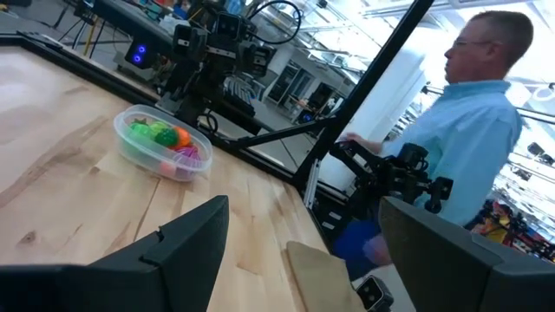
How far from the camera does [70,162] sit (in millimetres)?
373

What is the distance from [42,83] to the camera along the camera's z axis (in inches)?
20.12

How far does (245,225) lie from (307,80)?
175.22 inches

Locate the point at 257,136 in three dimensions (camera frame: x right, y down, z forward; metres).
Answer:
(-0.064, -0.064, 0.815)

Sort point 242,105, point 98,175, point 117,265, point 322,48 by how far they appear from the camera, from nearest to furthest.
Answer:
point 117,265
point 98,175
point 242,105
point 322,48

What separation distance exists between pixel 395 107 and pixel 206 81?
3896mm

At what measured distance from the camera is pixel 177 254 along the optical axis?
6.4cm

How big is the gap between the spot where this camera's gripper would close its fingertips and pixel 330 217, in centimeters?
83.8

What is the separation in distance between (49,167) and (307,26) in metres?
5.12

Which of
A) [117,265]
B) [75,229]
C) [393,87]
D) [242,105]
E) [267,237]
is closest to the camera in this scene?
[117,265]

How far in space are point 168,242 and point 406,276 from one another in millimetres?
72

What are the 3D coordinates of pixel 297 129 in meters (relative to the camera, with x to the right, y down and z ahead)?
(0.052, -0.084, 0.818)

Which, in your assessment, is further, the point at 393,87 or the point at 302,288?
the point at 393,87

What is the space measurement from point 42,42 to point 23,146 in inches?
16.95

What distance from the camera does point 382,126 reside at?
4.13 meters

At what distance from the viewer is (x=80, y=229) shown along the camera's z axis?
0.29m

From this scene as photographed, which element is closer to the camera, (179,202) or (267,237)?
(179,202)

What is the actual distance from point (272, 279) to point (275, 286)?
0.01 metres

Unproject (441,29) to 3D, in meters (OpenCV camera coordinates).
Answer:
(2.217, -1.777, 3.812)

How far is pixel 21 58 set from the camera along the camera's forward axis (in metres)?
0.55

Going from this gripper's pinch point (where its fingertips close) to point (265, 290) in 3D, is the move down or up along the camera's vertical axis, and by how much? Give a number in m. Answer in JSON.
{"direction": "down", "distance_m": 0.157}

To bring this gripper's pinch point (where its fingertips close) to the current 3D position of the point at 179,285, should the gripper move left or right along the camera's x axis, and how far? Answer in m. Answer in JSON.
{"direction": "left", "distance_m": 0.034}

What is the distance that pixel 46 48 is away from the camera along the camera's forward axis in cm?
61.8

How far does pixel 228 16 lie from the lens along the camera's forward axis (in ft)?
1.82

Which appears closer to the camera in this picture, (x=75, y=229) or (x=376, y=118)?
(x=75, y=229)

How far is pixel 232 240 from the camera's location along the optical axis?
0.43 m

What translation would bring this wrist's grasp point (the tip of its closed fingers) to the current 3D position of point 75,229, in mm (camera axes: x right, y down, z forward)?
(-222, 54, 179)
